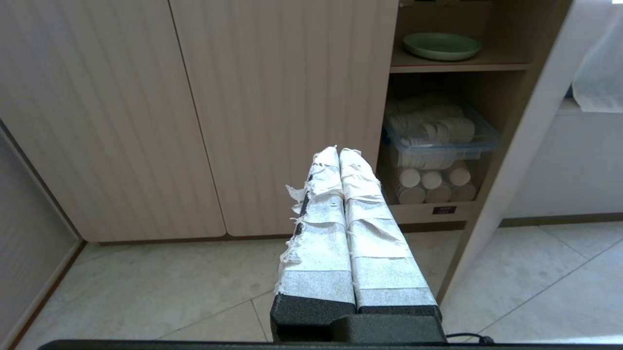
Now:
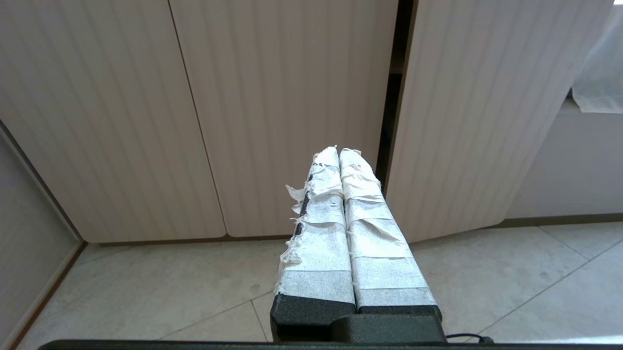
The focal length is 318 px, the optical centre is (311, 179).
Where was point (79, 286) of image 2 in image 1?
[79, 285]
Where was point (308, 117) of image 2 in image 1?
[308, 117]
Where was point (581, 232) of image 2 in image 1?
[581, 231]
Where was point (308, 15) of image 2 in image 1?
[308, 14]
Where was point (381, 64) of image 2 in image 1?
[382, 63]
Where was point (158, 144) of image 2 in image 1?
[158, 143]
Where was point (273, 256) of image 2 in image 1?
[273, 256]
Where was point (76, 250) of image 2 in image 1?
[76, 249]
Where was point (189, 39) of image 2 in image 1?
[188, 37]
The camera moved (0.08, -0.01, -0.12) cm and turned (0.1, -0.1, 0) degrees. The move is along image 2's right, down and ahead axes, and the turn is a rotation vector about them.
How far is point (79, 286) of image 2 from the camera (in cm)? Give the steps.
Match in image 1: (79, 285)
Lens distortion: small
With the camera's turn undone = (79, 285) rotated by (-0.1, 0.1, 0) degrees = (80, 285)
Disparity in x = 80 - 79 = 1 px, too small to triangulate
Estimated depth: about 89.0 cm
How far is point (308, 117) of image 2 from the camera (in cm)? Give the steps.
Match in image 1: (308, 117)
Lens distortion: small
With the camera's turn undone = (308, 117) rotated by (-0.1, 0.1, 0) degrees = (309, 118)
Disparity in x = 309 - 308 = 1 px, too small to triangulate
Estimated depth: about 72.3 cm
